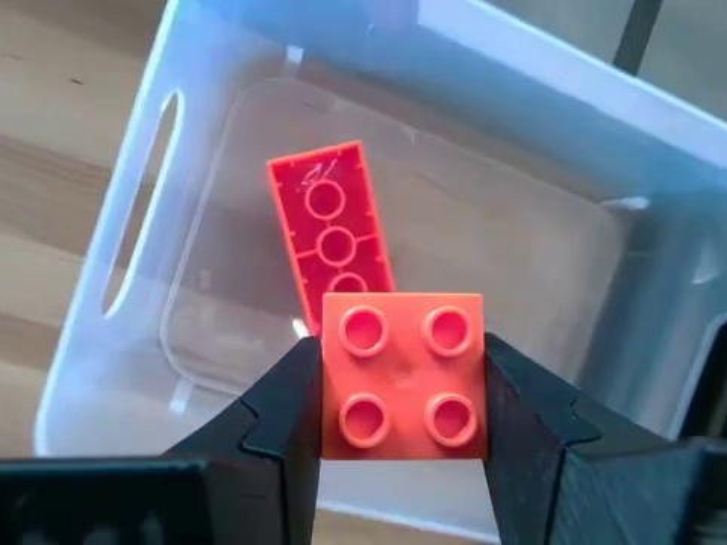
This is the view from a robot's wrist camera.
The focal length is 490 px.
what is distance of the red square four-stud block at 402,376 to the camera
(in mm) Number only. 92
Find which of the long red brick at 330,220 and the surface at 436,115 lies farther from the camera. surface at 436,115
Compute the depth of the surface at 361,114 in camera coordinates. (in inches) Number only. 7.3
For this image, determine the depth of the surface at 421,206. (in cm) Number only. 19.7
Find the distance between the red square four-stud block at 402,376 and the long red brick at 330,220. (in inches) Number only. 3.1
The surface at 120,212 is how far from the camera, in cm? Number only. 10.2
